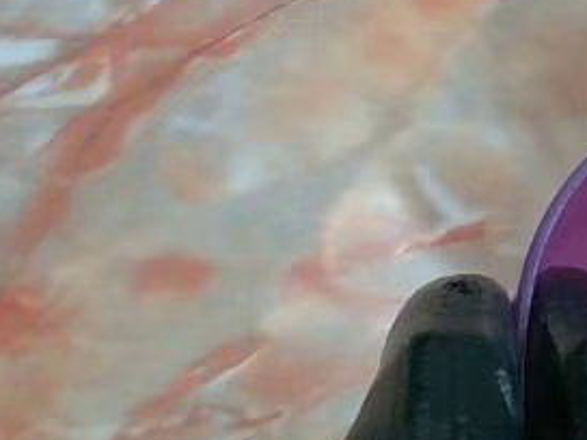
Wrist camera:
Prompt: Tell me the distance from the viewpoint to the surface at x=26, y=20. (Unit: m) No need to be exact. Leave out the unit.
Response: 0.41

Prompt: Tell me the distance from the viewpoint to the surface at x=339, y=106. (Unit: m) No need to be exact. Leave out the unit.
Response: 0.34

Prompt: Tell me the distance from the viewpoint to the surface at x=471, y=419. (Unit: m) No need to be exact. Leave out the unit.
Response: 0.07

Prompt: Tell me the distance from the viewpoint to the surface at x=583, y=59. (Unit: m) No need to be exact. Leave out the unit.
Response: 0.33

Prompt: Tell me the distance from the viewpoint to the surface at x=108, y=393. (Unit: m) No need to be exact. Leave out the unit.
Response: 0.27

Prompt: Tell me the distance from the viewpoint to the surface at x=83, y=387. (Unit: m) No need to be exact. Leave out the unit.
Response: 0.27

